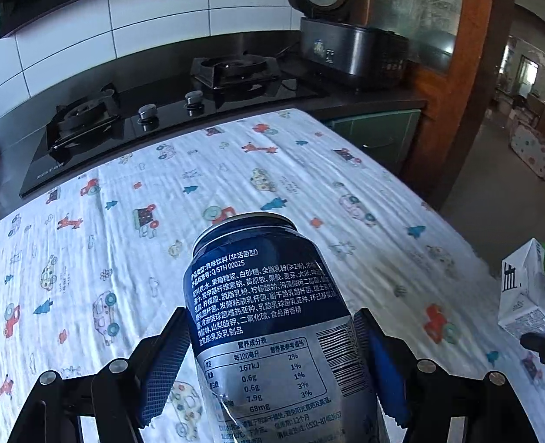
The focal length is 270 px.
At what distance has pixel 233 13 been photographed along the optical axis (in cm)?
72.5

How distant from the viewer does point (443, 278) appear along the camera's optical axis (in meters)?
0.229

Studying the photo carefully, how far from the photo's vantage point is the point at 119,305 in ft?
0.675

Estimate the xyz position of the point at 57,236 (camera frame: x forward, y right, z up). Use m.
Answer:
(0.263, -0.275, -0.012)

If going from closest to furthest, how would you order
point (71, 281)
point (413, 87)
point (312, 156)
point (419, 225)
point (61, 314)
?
point (61, 314) → point (71, 281) → point (419, 225) → point (312, 156) → point (413, 87)

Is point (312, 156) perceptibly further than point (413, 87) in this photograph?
No

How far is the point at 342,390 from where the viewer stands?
2.75 inches

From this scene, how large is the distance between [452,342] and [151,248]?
0.302 meters

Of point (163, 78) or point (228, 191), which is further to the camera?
point (163, 78)

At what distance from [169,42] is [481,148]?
3.066 metres

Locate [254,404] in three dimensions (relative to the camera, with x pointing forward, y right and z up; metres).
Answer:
(0.066, -0.005, -0.054)

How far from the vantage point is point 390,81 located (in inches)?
25.36

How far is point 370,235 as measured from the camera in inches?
10.52

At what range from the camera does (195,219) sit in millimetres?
279

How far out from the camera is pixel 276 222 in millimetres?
110

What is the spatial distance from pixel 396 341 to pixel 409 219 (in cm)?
24.0

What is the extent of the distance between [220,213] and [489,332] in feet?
1.023

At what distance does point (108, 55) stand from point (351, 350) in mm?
961

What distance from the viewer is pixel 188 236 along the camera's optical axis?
0.861ft

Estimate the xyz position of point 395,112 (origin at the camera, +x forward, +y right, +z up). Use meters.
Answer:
(0.668, 0.349, 0.318)

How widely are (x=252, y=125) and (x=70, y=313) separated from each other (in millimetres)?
381

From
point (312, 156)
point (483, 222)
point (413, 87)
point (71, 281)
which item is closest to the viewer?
point (71, 281)

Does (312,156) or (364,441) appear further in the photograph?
(312,156)
